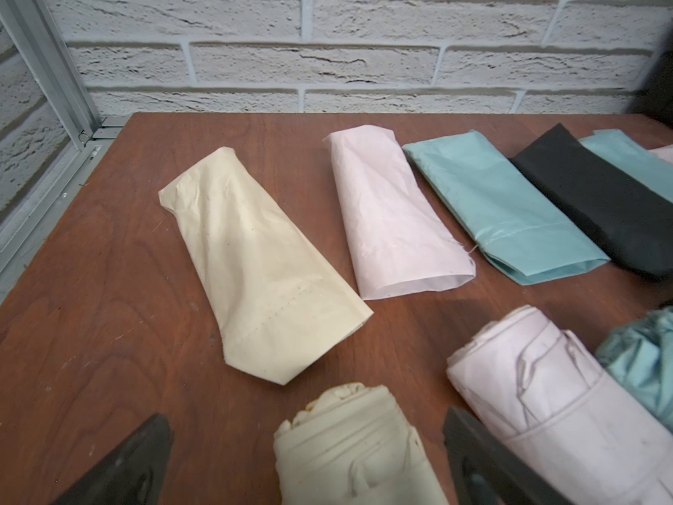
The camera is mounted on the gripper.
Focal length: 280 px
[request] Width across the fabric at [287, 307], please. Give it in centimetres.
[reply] 7.4 cm
